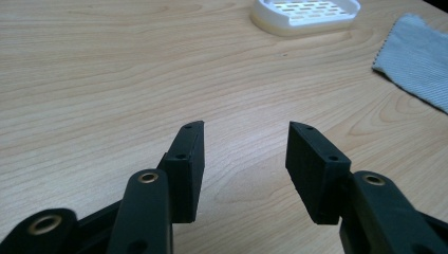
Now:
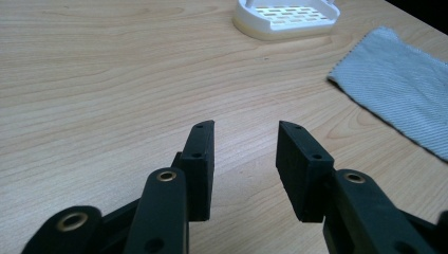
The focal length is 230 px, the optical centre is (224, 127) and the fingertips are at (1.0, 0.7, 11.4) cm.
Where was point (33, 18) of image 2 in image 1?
[60, 18]
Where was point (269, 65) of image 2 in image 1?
[288, 61]
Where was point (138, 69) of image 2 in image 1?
[160, 66]
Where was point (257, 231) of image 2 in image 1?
[280, 226]
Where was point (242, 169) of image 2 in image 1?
[264, 165]
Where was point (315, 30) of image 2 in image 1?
[334, 24]
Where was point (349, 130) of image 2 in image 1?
[371, 127]
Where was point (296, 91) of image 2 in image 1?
[316, 87]
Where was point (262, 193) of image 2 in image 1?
[285, 188]
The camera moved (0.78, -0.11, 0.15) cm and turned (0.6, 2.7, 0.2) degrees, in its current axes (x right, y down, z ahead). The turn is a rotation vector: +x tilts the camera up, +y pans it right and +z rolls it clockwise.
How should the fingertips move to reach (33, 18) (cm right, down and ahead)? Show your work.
Match in image 1: (60, 18)
Lens distortion: small, but there's too little parallax to triangulate reliably
Depth: about 20.6 cm
Right of the camera: about -17.3 cm
Down from the camera: about -9.8 cm
From the fingertips = (right, down, depth) - fingertips = (-17.3, -9.8, 20.6) - (1.0, 0.7, 11.4) = (-18.3, -10.5, 9.2) cm
Between the fingers? no
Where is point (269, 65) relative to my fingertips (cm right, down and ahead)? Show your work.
Match in image 1: (288, 61)
Lens distortion: small
Without the rotation = (288, 61) rotated by (-0.6, -2.7, -0.2) degrees = (276, 64)
Shift in x = 276 - 269 = 7 px, too small to triangulate
Depth: about 24.5 cm
Right of the camera = (x - centre x) * depth / focal length = (269 - 224) * 24.5 / 230 = 4.8 cm
Down from the camera = (y - centre y) * depth / focal length = (65 - 127) * 24.5 / 230 = -6.6 cm
From the fingertips = (right, down, depth) - fingertips = (4.8, -6.6, 24.5) - (1.0, 0.7, 11.4) = (3.8, -7.3, 13.1) cm
Between the fingers? no
